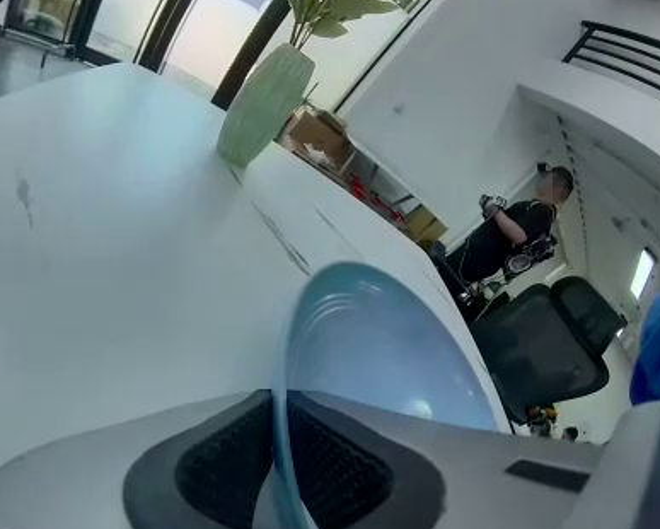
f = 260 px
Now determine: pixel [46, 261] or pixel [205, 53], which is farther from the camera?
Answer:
pixel [205, 53]
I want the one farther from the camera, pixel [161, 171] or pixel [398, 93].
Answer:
pixel [398, 93]
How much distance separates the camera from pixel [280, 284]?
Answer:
18.3 cm
